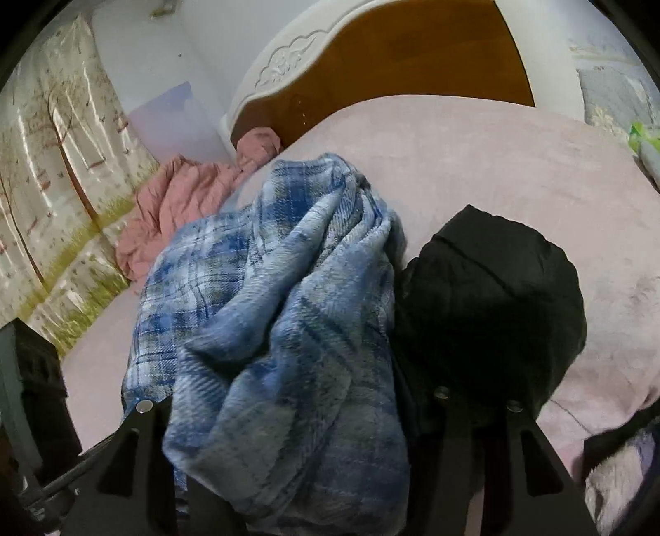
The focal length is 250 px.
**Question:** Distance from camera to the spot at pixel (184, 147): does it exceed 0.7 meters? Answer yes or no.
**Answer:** Yes

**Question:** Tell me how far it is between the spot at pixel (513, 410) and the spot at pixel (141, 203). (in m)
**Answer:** About 1.171 meters

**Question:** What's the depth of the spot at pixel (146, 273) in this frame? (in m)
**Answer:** About 0.840 meters

